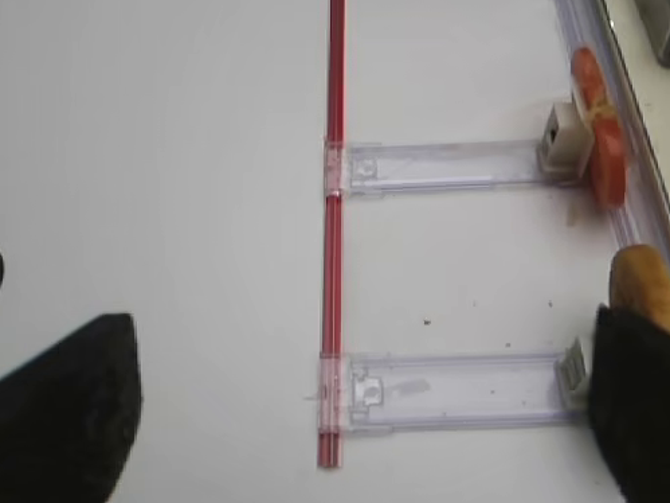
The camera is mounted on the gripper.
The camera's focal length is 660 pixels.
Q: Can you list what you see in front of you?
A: I see a red rod, clear plastic strips, small pale blocks, an orange-red piece, a tan rounded piece and dark shapes at the edges, all over a pale surface.
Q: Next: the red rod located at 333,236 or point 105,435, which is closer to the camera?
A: Point 105,435.
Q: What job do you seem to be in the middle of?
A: It's not certain, but I seem to be working with a red rod and clear plastic strips on a pale surface.
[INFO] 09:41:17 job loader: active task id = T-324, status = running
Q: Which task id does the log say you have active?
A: T-324
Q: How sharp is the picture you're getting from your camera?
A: It's a bit soft and grainy, with the dark shapes at the left and right edges looking blurry.
